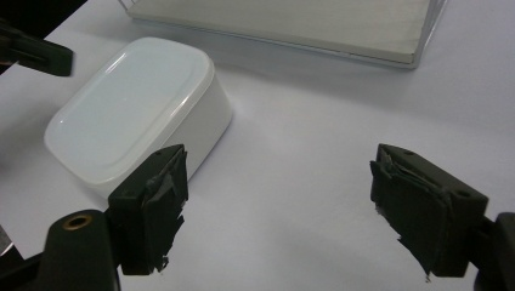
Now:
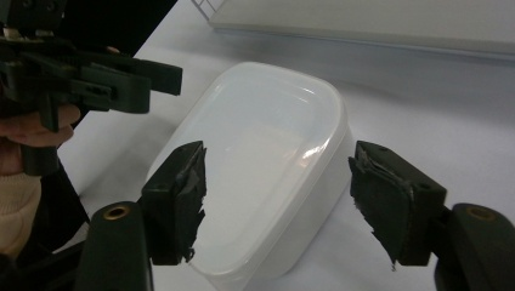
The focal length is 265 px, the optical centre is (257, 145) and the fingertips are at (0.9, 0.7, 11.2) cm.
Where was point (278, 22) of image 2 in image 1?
[186, 17]
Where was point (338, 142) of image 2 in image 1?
[205, 87]
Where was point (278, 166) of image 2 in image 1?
[161, 104]
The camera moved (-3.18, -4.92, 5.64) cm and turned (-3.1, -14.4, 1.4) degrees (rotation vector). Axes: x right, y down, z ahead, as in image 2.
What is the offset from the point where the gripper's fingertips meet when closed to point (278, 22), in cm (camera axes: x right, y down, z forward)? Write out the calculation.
Match in image 1: (186, 17)
Lens distortion: small
Without the rotation = (186, 17) rotated by (3.1, 14.4, -1.4) degrees = (250, 5)
Shift in x = 250 - 278 = -28 px
Pixels from centre = 250 - 257 = -7 px
Depth = (focal length × move right - pixels from centre × move ahead) / shift = (265 × (-3.18) - (-7) × 5.64) / (-28) = (-842.7 - (-39.48)) / (-28) = -803.22 / (-28) = 28.7 cm
Right of the camera = (x - centre x) × depth / focal length = (278 - 257) × 28.7 / 265 = 2.3 cm
Down from the camera = (y - centre y) × depth / focal length = (22 - 145) × 28.7 / 265 = -13.3 cm
From the fingertips = (right, down, depth) - fingertips = (2.3, -13.3, 28.7) - (0.9, 0.7, 11.2) = (1.4, -14.0, 17.5) cm
Between the fingers? no
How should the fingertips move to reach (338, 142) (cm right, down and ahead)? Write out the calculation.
Match in image 1: (205, 87)
Lens distortion: small
Without the rotation = (205, 87) rotated by (3.1, 14.4, -1.4) degrees = (270, 73)
Shift in y = 73 - 142 = -69 px
Pixels from centre = 73 - 145 = -72 px
Depth = (focal length × move down - pixels from centre × move ahead) / shift = (265 × (-4.92) - (-72) × 5.64) / (-69) = (-1303.8 - (-406.08)) / (-69) = -897.72 / (-69) = 13.0 cm
Right of the camera = (x - centre x) × depth / focal length = (338 - 257) × 13.0 / 265 = 4.0 cm
Down from the camera = (y - centre y) × depth / focal length = (142 - 145) × 13.0 / 265 = -0.1 cm
From the fingertips = (right, down, depth) - fingertips = (4.0, -0.1, 13.0) - (0.9, 0.7, 11.2) = (3.1, -0.8, 1.8) cm
Between the fingers? no
